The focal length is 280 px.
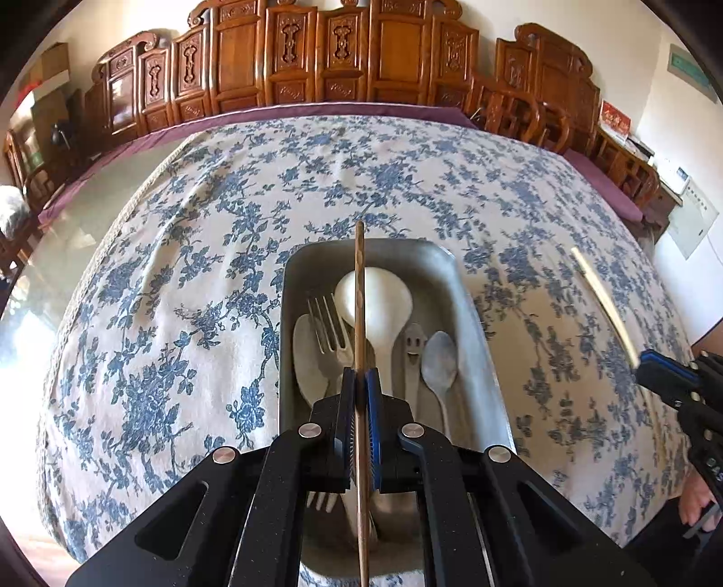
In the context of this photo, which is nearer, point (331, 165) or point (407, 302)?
point (407, 302)

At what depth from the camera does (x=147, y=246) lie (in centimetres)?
26.7

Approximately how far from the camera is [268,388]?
0.613ft

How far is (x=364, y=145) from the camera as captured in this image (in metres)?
0.416

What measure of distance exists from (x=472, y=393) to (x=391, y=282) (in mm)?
97

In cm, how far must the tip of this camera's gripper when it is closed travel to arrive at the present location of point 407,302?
8.0

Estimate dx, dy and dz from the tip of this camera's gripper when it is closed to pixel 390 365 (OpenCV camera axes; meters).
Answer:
(0.019, 0.003, 0.049)

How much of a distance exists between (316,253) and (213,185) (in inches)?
10.45

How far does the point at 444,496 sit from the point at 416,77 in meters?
1.339

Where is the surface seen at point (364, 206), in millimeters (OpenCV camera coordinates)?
(4, -118, 311)

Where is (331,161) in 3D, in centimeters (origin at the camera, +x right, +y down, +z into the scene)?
(-4.4, -21.9, 37.6)

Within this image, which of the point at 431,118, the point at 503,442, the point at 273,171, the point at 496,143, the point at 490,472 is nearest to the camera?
the point at 490,472

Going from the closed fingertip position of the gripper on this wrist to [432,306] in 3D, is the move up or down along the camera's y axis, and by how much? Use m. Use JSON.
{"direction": "up", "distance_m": 0.035}

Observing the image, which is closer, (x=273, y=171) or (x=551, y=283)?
(x=551, y=283)

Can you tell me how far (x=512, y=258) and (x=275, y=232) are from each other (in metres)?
0.264

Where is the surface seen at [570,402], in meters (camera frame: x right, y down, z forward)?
(0.188, 0.086, 0.186)

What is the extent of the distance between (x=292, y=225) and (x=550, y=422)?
31.5 cm

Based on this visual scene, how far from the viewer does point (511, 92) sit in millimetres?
612

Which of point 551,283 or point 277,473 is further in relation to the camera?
point 551,283

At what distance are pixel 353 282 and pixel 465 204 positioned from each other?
0.231 metres

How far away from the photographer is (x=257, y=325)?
0.215 meters

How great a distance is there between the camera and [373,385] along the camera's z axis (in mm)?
104

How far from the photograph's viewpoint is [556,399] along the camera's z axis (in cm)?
18.9

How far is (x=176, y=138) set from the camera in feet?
2.514

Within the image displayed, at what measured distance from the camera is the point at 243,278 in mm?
244

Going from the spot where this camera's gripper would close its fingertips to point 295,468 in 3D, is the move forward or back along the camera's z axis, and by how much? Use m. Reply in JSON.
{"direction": "back", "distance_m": 0.067}

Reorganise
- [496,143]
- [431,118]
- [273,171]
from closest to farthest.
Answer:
[273,171] < [496,143] < [431,118]
